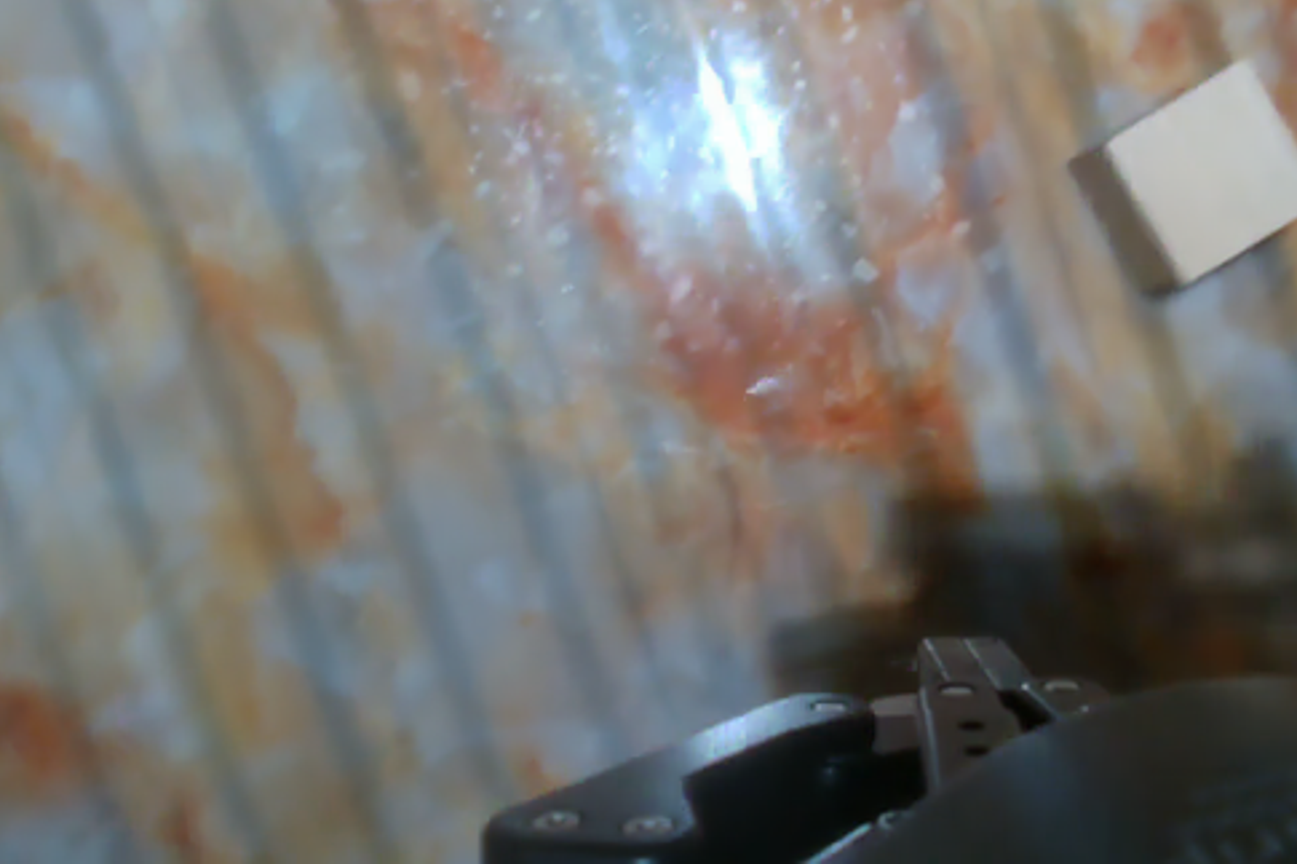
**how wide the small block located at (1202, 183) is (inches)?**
Something like 2.5 in.

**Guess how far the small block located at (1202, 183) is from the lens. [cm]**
Roughly 37.0 cm from the viewpoint.

